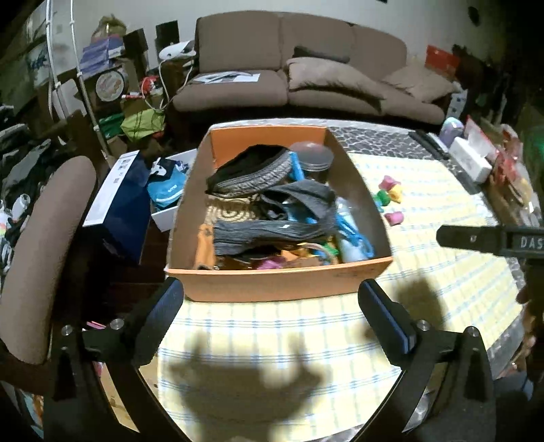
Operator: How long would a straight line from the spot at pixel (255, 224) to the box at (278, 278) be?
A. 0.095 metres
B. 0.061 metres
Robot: B
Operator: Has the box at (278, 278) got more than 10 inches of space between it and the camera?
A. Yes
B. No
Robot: B
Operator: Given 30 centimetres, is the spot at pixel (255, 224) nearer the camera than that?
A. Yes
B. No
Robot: A
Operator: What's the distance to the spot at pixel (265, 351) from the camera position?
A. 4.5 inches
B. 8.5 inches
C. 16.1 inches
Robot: B
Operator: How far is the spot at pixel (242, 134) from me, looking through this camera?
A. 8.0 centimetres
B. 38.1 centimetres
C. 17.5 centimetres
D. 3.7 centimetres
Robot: B
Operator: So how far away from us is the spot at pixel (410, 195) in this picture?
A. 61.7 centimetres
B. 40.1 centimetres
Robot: B
